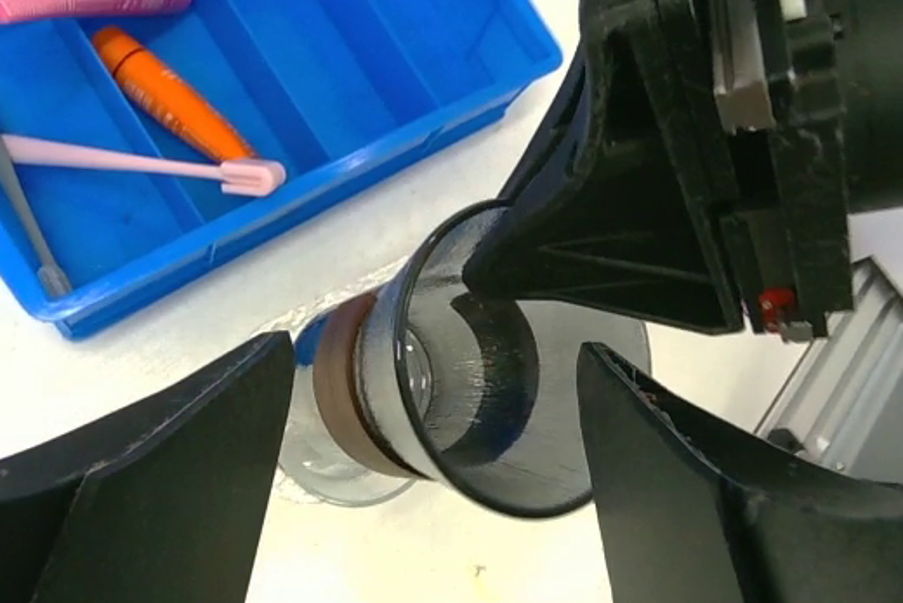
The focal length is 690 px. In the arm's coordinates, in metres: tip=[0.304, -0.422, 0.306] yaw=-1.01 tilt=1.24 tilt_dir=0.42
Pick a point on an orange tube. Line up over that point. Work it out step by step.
Orange tube: pixel (167, 98)
Where the gripper would land: (409, 366)
Error right in the picture ≈ -0.081 m
Error up in the picture ≈ 0.190 m
Picture right, in the arm's axes = (cos(yaw), sin(yaw)) = (cos(-1.01), sin(-1.01)) = (0.532, -0.847)
Picture up, in the arm's axes = (-sin(yaw), cos(yaw)) = (0.847, 0.532)
Move = error right · picture right + error up · picture up = -0.081 · (0.532, -0.847) + 0.190 · (0.847, 0.532) = (0.118, 0.170) m
Goal = tip + move = (0.304, -0.422) + (0.118, 0.170) = (0.422, -0.252) m
Distance to move = √(0.118² + 0.170²) = 0.207 m
Lined up to begin with (within 0.02 m)? 0.207 ≥ 0.02, so no
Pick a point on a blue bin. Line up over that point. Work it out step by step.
Blue bin: pixel (360, 32)
Where the gripper would land: (409, 366)
Error right in the picture ≈ 0.030 m, ignoring height (the point only appears left of the landing spot because of the viewpoint)
Error up in the picture ≈ 0.271 m
Picture right, in the arm's axes = (cos(yaw), sin(yaw)) = (cos(-1.01), sin(-1.01)) = (0.532, -0.847)
Picture up, in the arm's axes = (-sin(yaw), cos(yaw)) = (0.847, 0.532)
Move = error right · picture right + error up · picture up = 0.030 · (0.532, -0.847) + 0.271 · (0.847, 0.532) = (0.245, 0.119) m
Goal = tip + move = (0.304, -0.422) + (0.245, 0.119) = (0.549, -0.303) m
Distance to move = √(0.245² + 0.119²) = 0.272 m
Lined up to begin with (within 0.02 m)? 0.272 ≥ 0.02, so no
